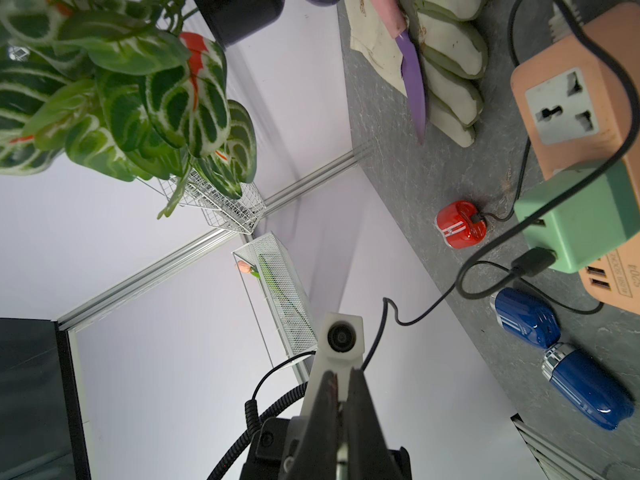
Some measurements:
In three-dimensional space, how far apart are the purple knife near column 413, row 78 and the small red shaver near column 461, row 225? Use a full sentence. Measured point to point, the purple knife near column 413, row 78 and the small red shaver near column 461, row 225 are 6.5 inches apart.
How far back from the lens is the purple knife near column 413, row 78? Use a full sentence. Relative to the camera, the purple knife near column 413, row 78 sits at a depth of 11.3 inches.
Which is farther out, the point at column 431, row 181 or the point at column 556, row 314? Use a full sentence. Between the point at column 431, row 181 and the point at column 556, row 314, the greater distance from the camera belongs to the point at column 431, row 181.
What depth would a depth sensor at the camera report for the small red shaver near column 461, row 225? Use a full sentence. The estimated depth of the small red shaver near column 461, row 225 from the camera is 12.2 inches.
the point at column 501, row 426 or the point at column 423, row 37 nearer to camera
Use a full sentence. Between the point at column 501, row 426 and the point at column 423, row 37, the one that comes first in depth is the point at column 423, row 37.
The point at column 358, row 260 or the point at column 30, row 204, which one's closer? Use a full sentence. Comparing the point at column 30, row 204 with the point at column 358, row 260, the nearer to the camera is the point at column 30, row 204.
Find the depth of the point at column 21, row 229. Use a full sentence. The camera depth at the point at column 21, row 229 is 21.6 inches.
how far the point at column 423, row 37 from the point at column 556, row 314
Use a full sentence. The 3D distance between the point at column 423, row 37 and the point at column 556, row 314 comes to 11.8 inches.
